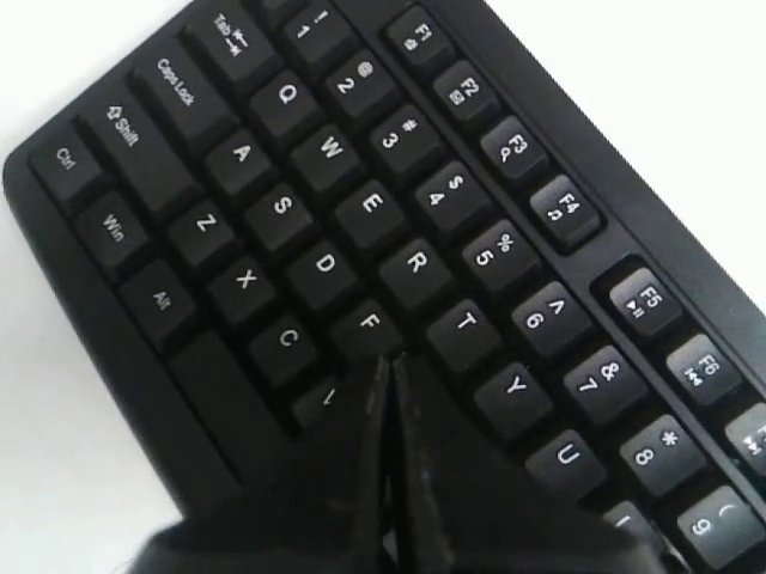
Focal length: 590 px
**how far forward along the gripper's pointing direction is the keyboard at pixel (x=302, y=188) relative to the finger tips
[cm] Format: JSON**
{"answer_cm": 5.0}

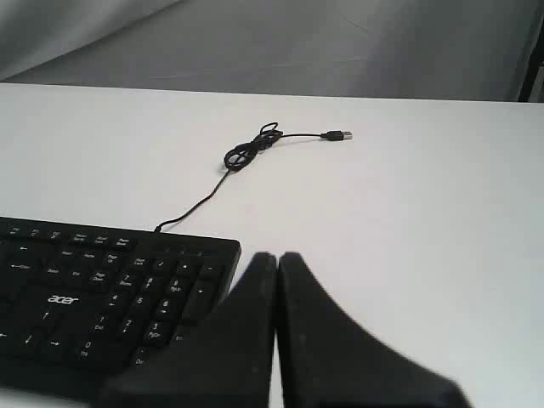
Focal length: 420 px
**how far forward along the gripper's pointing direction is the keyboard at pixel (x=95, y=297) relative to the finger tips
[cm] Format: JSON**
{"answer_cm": 15.9}

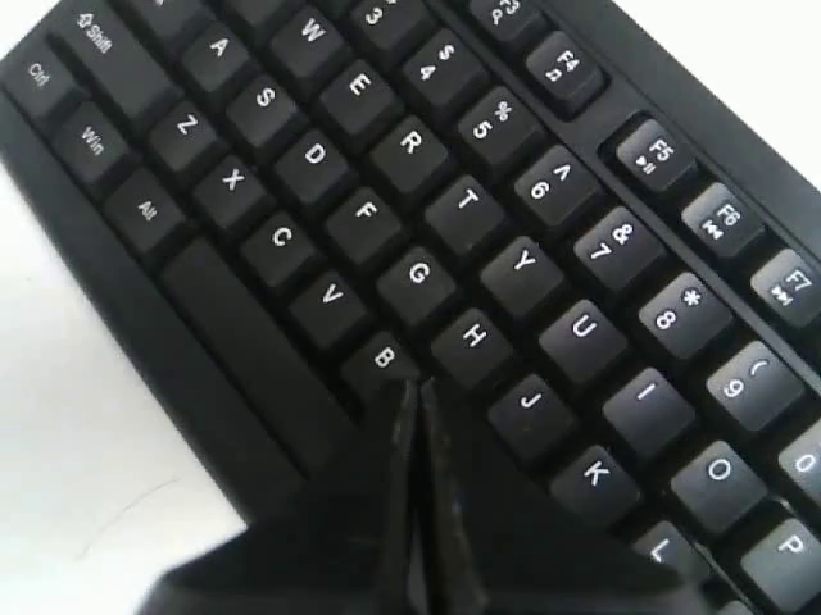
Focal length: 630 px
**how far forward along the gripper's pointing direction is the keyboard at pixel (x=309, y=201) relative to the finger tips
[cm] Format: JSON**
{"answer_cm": 4.6}

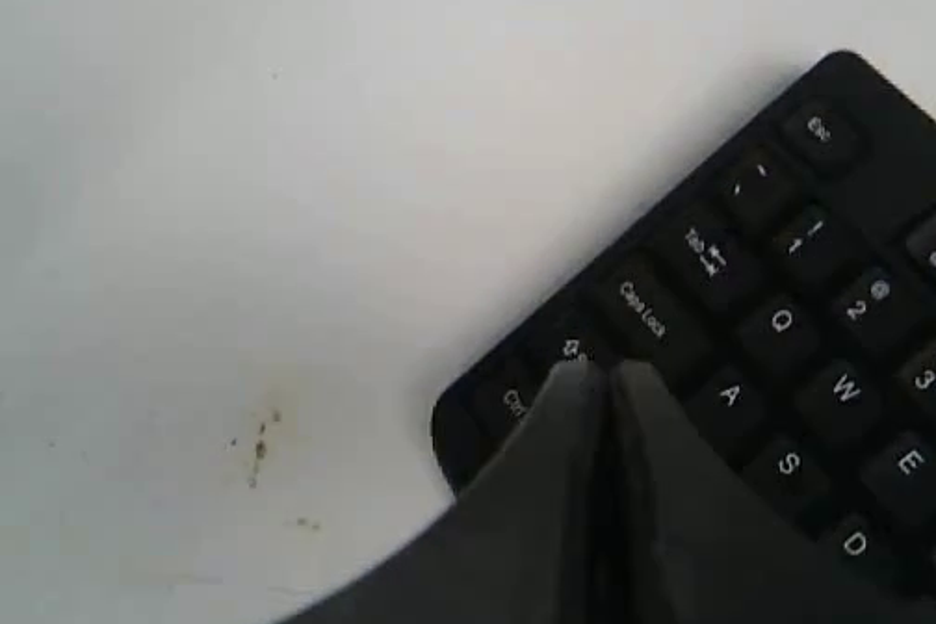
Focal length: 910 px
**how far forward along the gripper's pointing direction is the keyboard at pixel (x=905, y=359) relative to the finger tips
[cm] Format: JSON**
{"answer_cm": 6.4}

